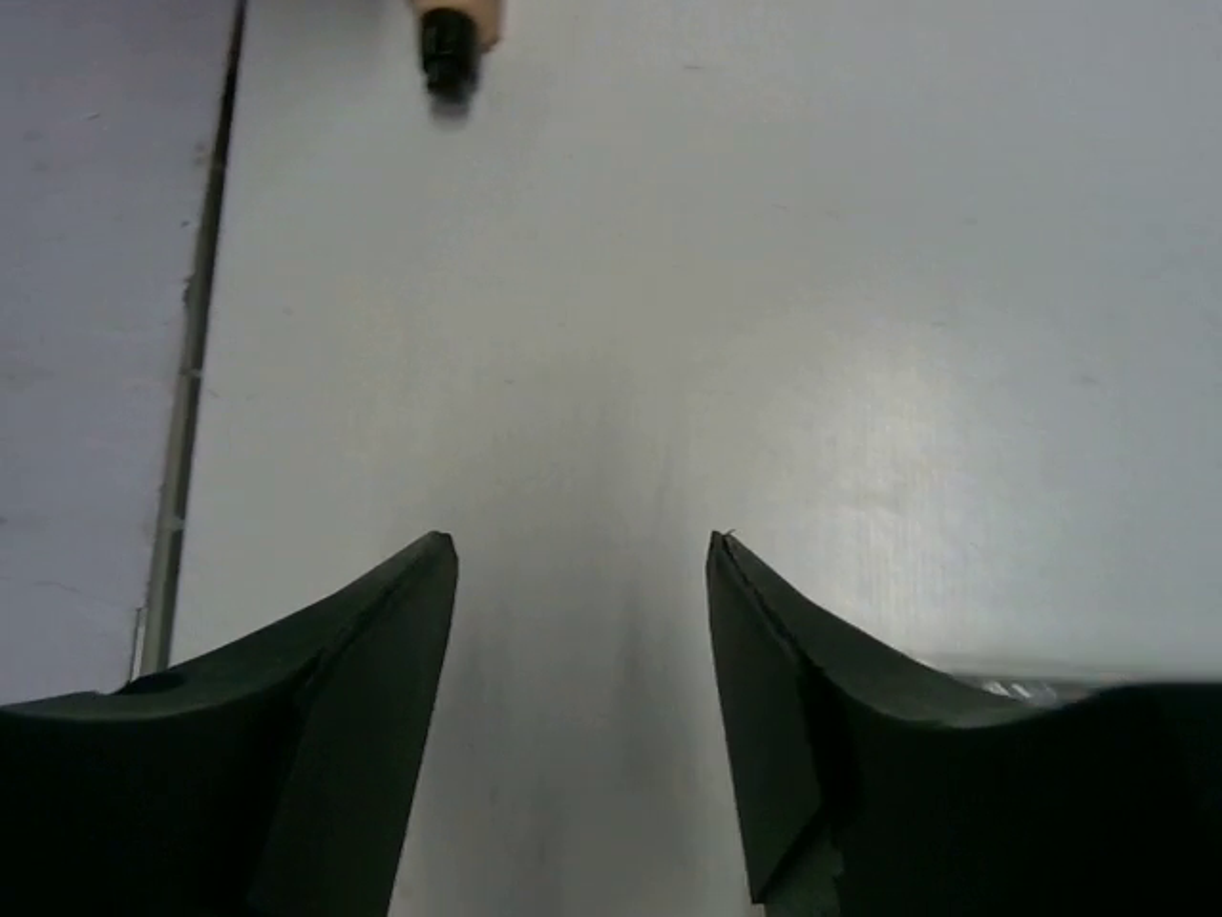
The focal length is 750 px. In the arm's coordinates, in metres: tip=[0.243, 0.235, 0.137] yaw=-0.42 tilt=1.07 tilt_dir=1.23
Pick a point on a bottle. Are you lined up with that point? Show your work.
Bottle: at (472, 33)
Where the gripper would land if lowered vertically: (641, 574)
Gap right in the image ≈ -0.065 m
Gap up in the image ≈ 0.209 m
Image right, in the arm's axes = (cos(yaw), sin(yaw)) = (cos(-0.42), sin(-0.42)) = (0.913, -0.408)
Image up, in the arm's axes = (-sin(yaw), cos(yaw)) = (0.408, 0.913)
Move = gap right × image right + gap up × image up = -0.065 × (0.913, -0.408) + 0.209 × (0.408, 0.913) = (0.026, 0.217) m
New position = tip + move = (0.243, 0.235) + (0.026, 0.217) = (0.269, 0.452) m
Length of the move = √(0.026² + 0.217²) = 0.219 m
Lined up (within 0.02 m)? 0.219 ≥ 0.02, so no
